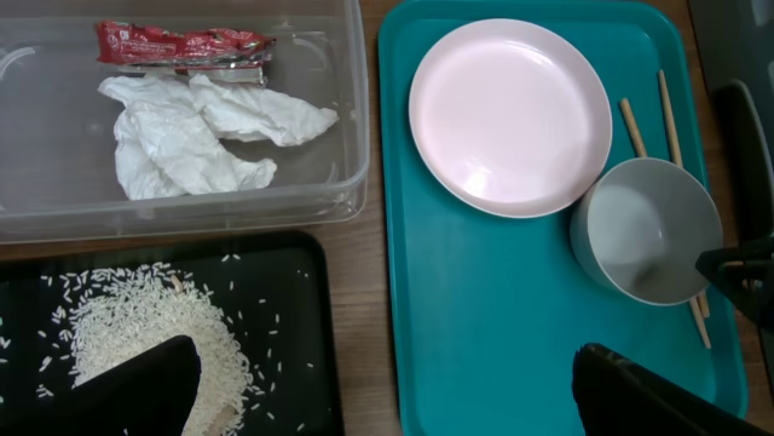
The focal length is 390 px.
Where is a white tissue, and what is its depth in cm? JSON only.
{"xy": [248, 113], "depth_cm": 29.8}
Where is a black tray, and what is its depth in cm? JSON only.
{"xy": [278, 274], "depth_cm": 32.3}
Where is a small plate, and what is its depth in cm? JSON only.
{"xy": [509, 107], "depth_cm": 37.0}
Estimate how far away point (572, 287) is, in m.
0.349
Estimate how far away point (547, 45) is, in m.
0.369
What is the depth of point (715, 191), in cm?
38.2
